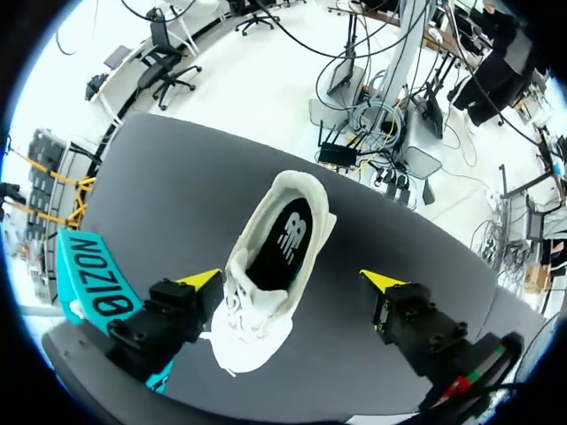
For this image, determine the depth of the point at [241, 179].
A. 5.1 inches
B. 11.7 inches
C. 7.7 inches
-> B
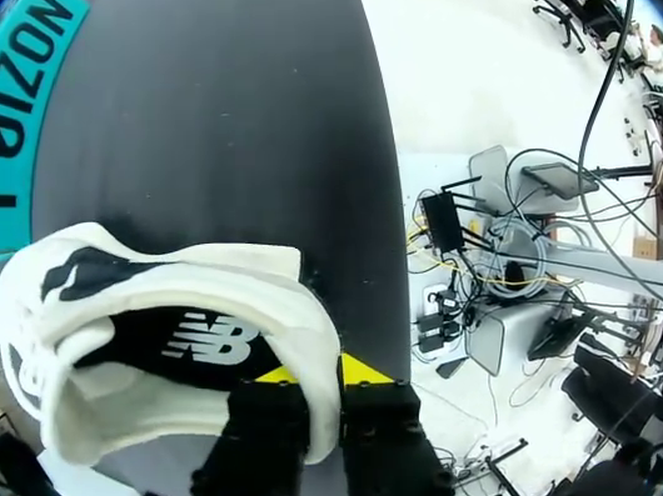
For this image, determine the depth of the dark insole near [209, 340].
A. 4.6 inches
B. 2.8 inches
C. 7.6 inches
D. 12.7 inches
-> A
